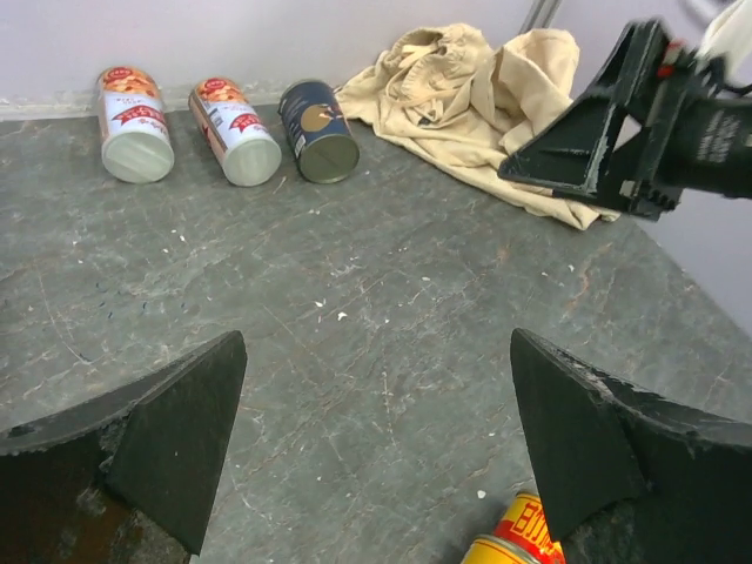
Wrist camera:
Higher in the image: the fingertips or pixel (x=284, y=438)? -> The fingertips.
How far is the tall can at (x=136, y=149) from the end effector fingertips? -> 422 millimeters.
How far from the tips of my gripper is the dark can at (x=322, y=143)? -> 408 millimeters.
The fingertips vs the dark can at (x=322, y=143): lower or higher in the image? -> Lower.
